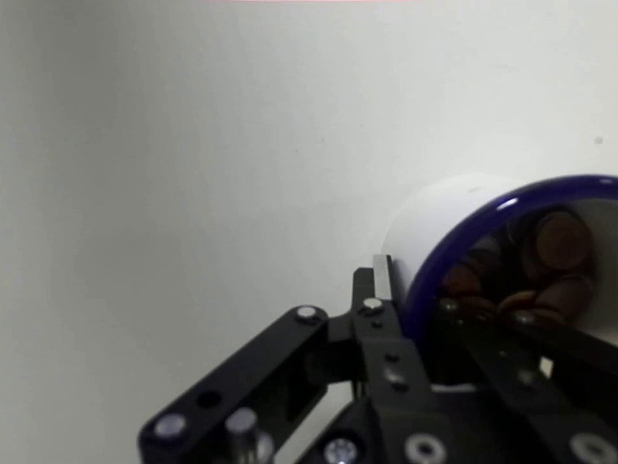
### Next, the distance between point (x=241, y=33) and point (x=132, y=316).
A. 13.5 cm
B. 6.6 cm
A.

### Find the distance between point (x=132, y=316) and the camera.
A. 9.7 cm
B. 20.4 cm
B.

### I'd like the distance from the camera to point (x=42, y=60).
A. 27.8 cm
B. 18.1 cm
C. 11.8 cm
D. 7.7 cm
B.

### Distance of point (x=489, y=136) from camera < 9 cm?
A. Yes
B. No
B.

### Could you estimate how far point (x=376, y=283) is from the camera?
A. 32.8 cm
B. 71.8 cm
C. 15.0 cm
C.

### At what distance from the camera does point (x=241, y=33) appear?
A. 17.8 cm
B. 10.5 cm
A.

